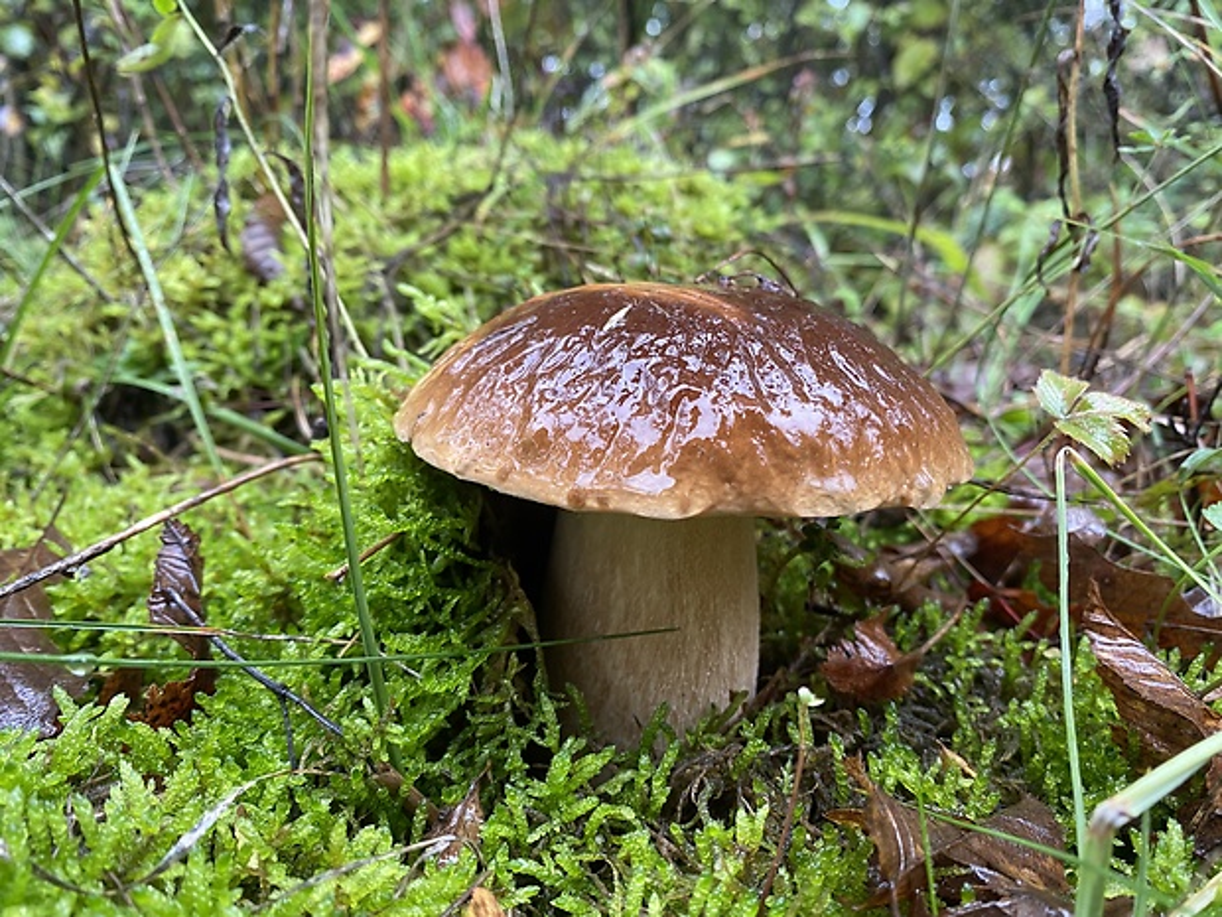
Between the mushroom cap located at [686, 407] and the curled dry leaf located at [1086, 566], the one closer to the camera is the mushroom cap.
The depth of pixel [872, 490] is 20.9cm.
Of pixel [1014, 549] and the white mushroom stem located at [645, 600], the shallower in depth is the white mushroom stem located at [645, 600].
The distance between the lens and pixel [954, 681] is 28.5cm.
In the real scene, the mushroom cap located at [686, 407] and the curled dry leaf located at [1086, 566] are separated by 15.2cm, point to point.
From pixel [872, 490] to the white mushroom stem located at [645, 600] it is 7.1cm.
